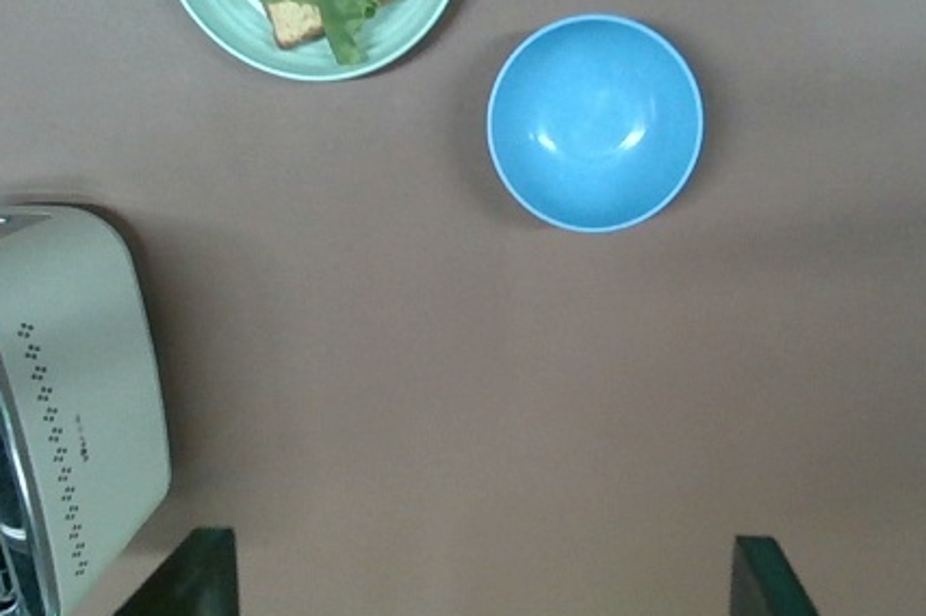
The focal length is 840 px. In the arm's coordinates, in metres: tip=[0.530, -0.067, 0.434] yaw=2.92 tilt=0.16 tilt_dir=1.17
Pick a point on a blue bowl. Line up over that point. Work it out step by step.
Blue bowl: pixel (597, 113)
Going straight down, the gripper lands at: (539, 209)
Gap right in the image ≈ 0.038 m
Gap up in the image ≈ 0.058 m
Image right, in the arm's axes = (cos(yaw), sin(yaw)) = (cos(2.92), sin(2.92)) = (-0.976, 0.220)
Image up, in the arm's axes = (-sin(yaw), cos(yaw)) = (-0.220, -0.976)
Move = gap right × image right + gap up × image up = 0.038 × (-0.976, 0.220) + 0.058 × (-0.220, -0.976) = (-0.050, -0.048) m
Target = tip + move = (0.530, -0.067) + (-0.050, -0.048) = (0.480, -0.115) m
Length of the move = √((-0.050)² + (-0.048)²) = 0.069 m
Lined up already (within 0.02 m)? 0.069 ≥ 0.02, so no
